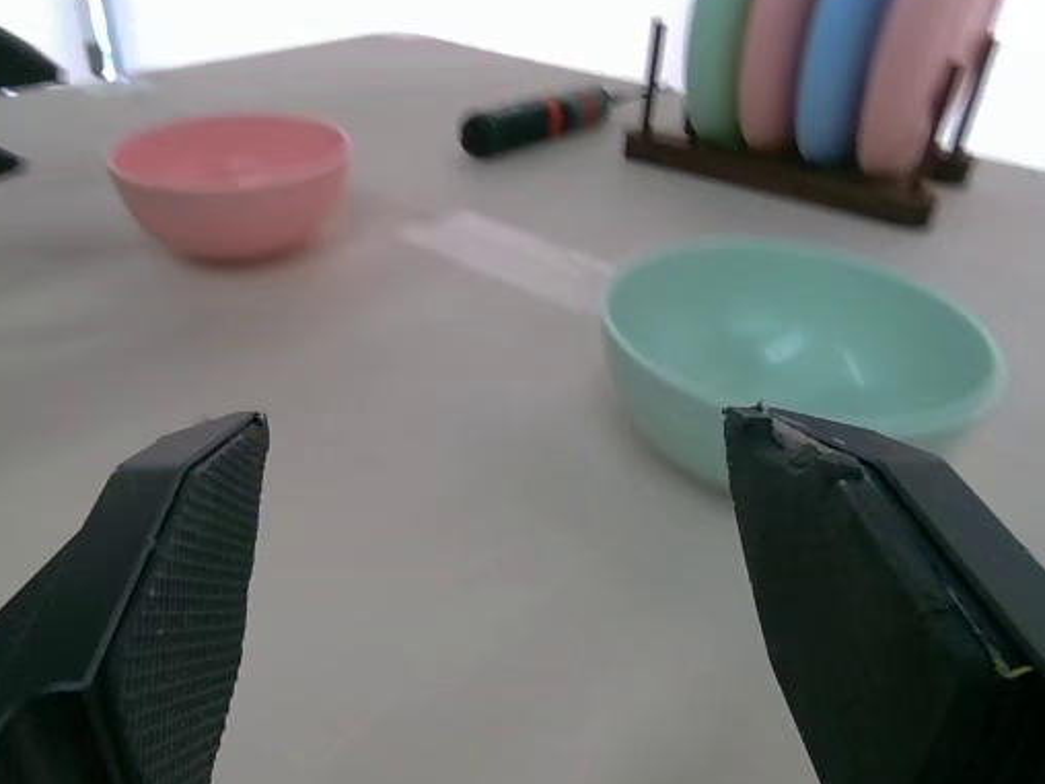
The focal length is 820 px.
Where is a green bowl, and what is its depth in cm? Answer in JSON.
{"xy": [797, 348], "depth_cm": 32.7}
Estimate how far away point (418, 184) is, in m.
0.55
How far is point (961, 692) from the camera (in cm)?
5.8
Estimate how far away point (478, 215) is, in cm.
50.0
